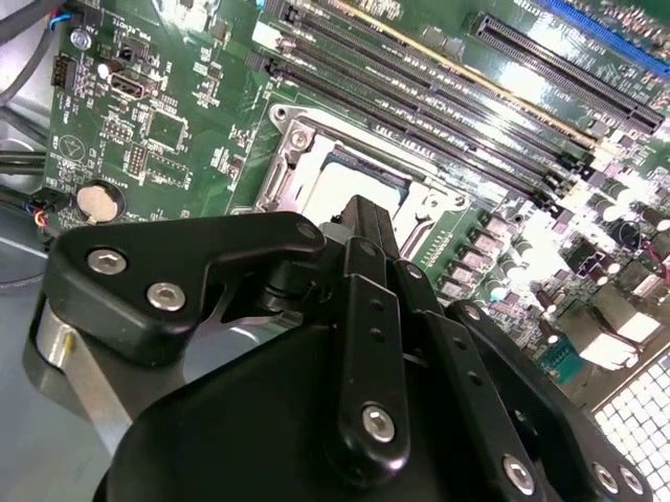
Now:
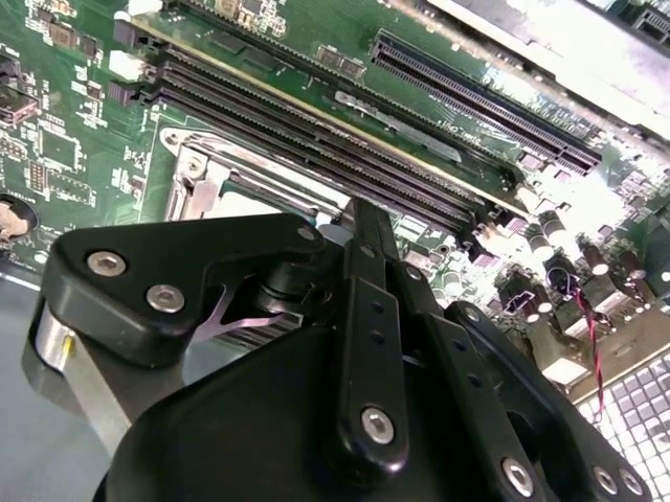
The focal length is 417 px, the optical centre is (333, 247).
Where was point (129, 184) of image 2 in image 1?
[228, 163]
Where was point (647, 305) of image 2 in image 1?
out of view
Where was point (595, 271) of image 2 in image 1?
[659, 227]
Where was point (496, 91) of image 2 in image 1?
[573, 64]
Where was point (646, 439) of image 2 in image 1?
out of view
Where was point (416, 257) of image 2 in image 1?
[497, 225]
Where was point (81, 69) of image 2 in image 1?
[206, 51]
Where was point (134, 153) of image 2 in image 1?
[240, 131]
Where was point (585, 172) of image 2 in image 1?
[652, 130]
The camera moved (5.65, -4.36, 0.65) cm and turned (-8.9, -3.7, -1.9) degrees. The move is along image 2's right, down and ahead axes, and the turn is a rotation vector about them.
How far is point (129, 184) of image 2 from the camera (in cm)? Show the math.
Match in image 1: (228, 163)
Lens distortion: small
With the camera's turn undone = (228, 163) rotated by (8.9, 3.7, 1.9) degrees = (256, 91)
Parallax in x = 256 - 129 = 127 px
Pixels from centre = 256 - 333 = -77 px
Depth = (focal length · move right - pixels from centre · move ahead) / parallax = (417 · 5.65 - (-77) · 0.65) / 127 = (2356.05 - (-50.05)) / 127 = 2406.1 / 127 = 18.9 cm
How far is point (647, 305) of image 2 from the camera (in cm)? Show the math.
Match in image 1: out of view, so can't triangulate
Estimated depth ≈ 17.6 cm
